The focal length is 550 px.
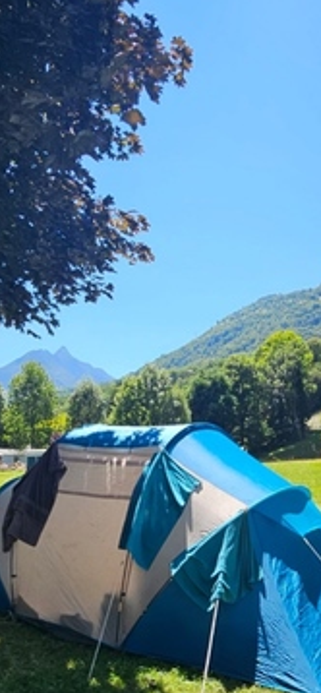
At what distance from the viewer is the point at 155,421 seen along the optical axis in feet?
213

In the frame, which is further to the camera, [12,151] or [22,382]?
[22,382]

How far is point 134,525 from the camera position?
18.6 feet

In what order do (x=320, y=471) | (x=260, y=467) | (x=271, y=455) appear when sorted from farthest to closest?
(x=271, y=455) > (x=320, y=471) > (x=260, y=467)

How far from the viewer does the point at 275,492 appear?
5.88m

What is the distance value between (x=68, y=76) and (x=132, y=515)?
454cm

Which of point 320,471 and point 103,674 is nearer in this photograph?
point 103,674

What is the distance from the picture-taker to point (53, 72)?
575cm

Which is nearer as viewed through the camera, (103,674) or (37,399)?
(103,674)

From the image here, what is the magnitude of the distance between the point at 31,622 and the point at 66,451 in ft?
7.44

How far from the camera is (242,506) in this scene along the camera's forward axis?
221 inches

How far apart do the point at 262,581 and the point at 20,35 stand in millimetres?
5817

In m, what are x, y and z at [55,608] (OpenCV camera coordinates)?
(-1.31, 3.28, 6.42)

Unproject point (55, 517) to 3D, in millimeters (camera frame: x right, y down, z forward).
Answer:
(-1281, 2109, 6413)

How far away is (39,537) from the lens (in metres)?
6.37

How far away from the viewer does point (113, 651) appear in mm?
5956

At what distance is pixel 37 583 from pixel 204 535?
2.49 meters

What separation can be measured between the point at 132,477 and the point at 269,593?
6.41ft

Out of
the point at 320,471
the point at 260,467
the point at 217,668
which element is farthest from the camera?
the point at 320,471

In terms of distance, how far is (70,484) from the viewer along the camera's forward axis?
21.3ft

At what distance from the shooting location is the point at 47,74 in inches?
225

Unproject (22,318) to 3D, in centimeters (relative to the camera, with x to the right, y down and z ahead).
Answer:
(-207, -36, 825)

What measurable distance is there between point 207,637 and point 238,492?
1.55m
